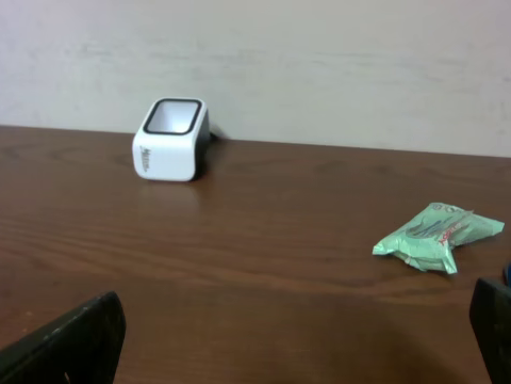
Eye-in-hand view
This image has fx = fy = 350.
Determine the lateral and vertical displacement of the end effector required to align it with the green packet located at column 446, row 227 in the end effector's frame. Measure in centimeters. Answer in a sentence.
The in-plane displacement from the gripper axis to the green packet located at column 446, row 227 amounts to 16.0 cm to the right and 10.9 cm down.
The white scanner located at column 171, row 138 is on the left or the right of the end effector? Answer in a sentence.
For alignment with the white scanner located at column 171, row 138, the direction of travel is left.
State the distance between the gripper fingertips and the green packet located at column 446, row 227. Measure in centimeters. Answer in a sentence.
Distance from the claw tips to the green packet located at column 446, row 227 is estimated at 30.3 cm.
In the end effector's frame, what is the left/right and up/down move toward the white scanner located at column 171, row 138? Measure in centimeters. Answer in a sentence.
The alignment correction needed for the white scanner located at column 171, row 138 in the end effector's frame is 15.8 cm to the left and 5.6 cm down.
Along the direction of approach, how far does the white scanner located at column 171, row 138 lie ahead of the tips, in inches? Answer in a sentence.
To be level with the white scanner located at column 171, row 138, the gripper must still advance 14.8 in.
